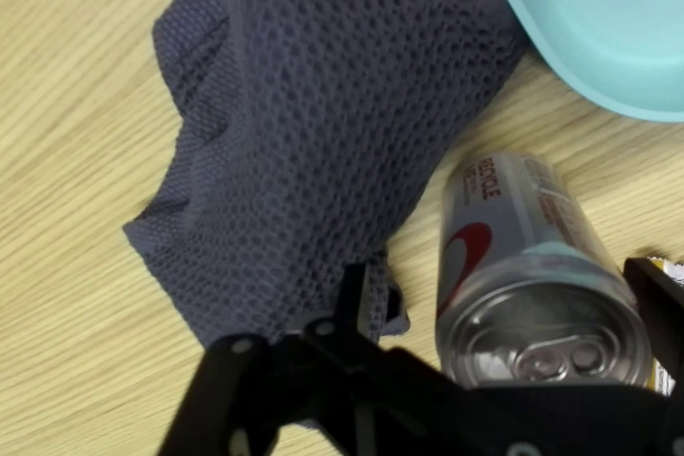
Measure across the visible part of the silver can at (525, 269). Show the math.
Physical size ~ 4.9 cm
Opposite edges: (439, 270), (616, 268)
Apparent size = sqrt((616 - 439)**2 + (270 - 268)**2) = 177 px
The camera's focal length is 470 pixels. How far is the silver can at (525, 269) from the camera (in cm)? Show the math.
Depth = focal length * physical size / apparent size = 470 * 4.9 / 177 = 13.0 cm
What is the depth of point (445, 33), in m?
0.161
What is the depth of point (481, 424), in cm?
7.4
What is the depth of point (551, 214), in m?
0.143
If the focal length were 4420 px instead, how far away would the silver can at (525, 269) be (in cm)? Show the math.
Depth = focal length * physical size / apparent size = 4420 * 4.9 / 177 = 122.4 cm
